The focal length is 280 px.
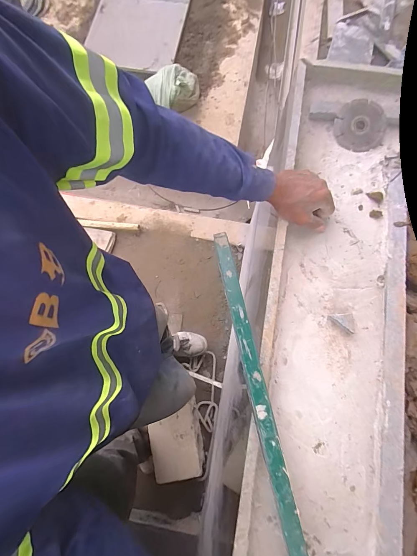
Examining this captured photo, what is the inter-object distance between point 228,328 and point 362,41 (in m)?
1.841

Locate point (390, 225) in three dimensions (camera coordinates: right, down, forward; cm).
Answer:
(32.9, -9.5, 50.1)

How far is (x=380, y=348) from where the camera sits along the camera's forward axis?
1.514 feet

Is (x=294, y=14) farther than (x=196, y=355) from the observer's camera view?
Yes

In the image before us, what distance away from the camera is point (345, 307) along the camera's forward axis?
0.481 metres

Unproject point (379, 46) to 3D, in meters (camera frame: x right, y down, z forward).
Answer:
(0.978, -1.328, 1.588)

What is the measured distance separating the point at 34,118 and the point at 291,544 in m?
0.511

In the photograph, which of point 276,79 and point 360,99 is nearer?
point 360,99

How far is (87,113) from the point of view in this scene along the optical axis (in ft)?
0.808

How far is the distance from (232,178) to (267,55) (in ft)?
7.193

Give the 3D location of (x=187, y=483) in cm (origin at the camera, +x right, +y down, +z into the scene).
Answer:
(-8.9, 88.6, 119.7)

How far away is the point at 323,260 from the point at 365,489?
0.360 meters

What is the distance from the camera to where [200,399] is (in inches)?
50.04

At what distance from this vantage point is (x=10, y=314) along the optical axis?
177 millimetres

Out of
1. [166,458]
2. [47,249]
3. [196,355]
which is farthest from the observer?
[196,355]

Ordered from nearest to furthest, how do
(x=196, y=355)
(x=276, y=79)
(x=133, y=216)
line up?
(x=196, y=355) → (x=133, y=216) → (x=276, y=79)

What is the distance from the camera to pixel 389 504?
39.2 cm

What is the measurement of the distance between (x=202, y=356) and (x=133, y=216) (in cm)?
83.3

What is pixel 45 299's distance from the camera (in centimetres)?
20.9

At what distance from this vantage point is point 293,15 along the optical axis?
199.1cm

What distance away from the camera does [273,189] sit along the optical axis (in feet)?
1.485

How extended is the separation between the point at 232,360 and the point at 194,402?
292 mm

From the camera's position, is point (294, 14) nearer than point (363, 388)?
No
